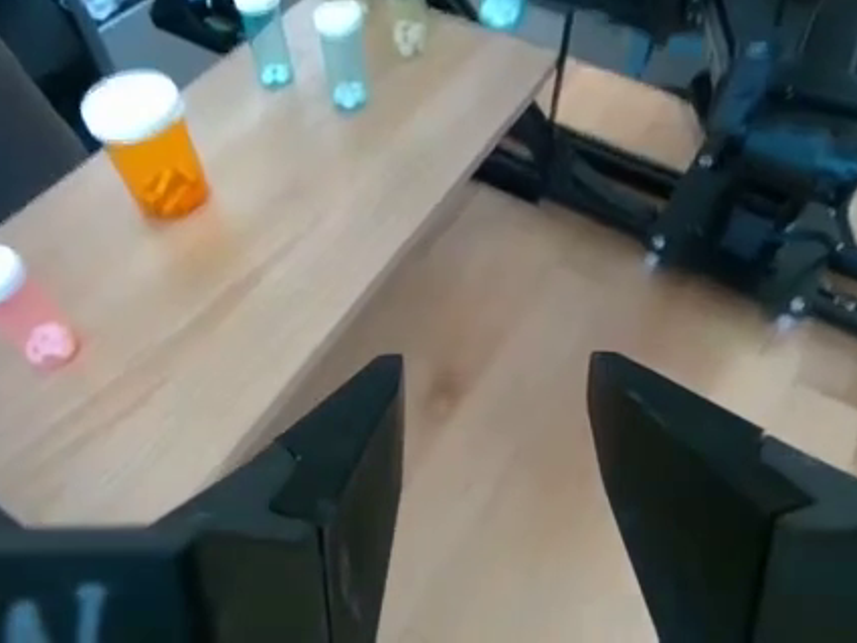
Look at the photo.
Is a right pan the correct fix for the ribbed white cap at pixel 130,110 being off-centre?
no

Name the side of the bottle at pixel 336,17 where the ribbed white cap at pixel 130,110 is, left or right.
left

